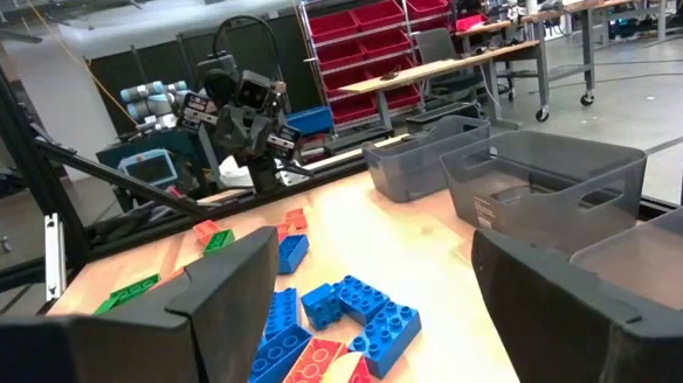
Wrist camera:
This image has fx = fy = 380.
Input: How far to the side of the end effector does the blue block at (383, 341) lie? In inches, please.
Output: 0.8 in to the right
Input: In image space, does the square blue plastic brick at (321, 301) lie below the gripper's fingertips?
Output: yes
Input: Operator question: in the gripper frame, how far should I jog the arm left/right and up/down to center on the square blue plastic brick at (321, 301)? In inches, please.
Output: 1.4 in to the left, 7.3 in down
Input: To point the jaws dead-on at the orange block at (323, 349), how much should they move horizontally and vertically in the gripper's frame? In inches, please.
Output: 1.1 in to the left, 7.1 in down
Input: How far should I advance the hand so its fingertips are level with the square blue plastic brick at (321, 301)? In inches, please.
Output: roughly 7.9 in
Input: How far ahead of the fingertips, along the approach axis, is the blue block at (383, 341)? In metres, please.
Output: roughly 0.144 m
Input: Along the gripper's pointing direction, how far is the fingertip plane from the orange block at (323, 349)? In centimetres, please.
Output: roughly 13.7 cm
